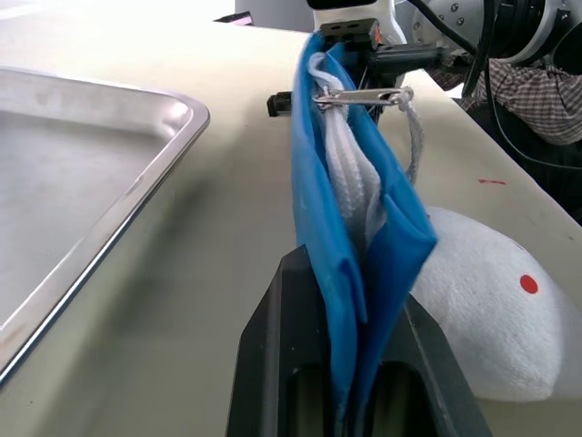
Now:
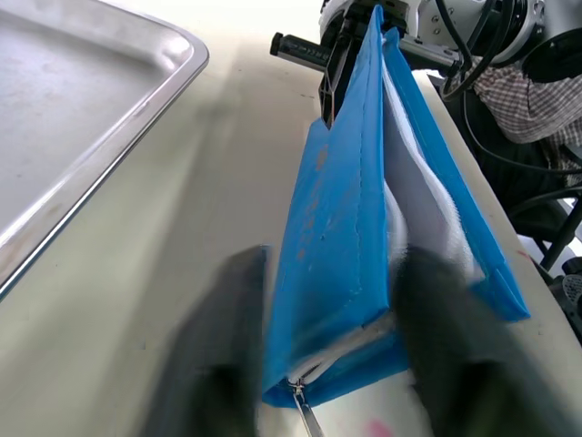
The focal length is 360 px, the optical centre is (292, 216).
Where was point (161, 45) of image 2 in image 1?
[161, 114]
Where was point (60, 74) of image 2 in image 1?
[58, 162]
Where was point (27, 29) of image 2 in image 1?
[30, 125]
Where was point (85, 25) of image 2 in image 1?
[84, 109]
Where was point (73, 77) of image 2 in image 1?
[71, 163]
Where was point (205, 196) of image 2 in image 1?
[218, 273]
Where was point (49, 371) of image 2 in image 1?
out of view
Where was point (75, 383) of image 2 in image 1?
out of view
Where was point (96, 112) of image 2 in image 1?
[93, 195]
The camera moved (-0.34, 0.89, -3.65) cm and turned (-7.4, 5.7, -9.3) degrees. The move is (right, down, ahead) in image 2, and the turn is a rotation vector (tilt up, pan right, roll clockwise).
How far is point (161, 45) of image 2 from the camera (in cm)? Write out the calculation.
In image 1: (161, 114)
Lens distortion: small
Without the rotation = (161, 114) rotated by (7.4, -5.7, 9.3) degrees = (135, 31)
Disparity in x = 135 − 161 = -26 px
Pixels from centre = 135 − 292 = -157 px
Depth = (focal length × move right − pixels from centre × move ahead) / disparity = (360 × (-0.34) − (-157) × (-3.65)) / (-26) = (-122.4 − 573.05) / (-26) = -695.45 / (-26) = 26.7 cm
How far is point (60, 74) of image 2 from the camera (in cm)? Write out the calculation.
In image 1: (58, 162)
Lens distortion: small
Without the rotation = (58, 162) rotated by (7.4, -5.7, 9.3) degrees = (11, 62)
Disparity in x = 11 − 60 = -49 px
Pixels from centre = 11 − 292 = -281 px
Depth = (focal length × move right − pixels from centre × move ahead) / disparity = (360 × (-0.34) − (-281) × (-3.65)) / (-49) = (-122.4 − 1025.65) / (-49) = -1148.05 / (-49) = 23.4 cm
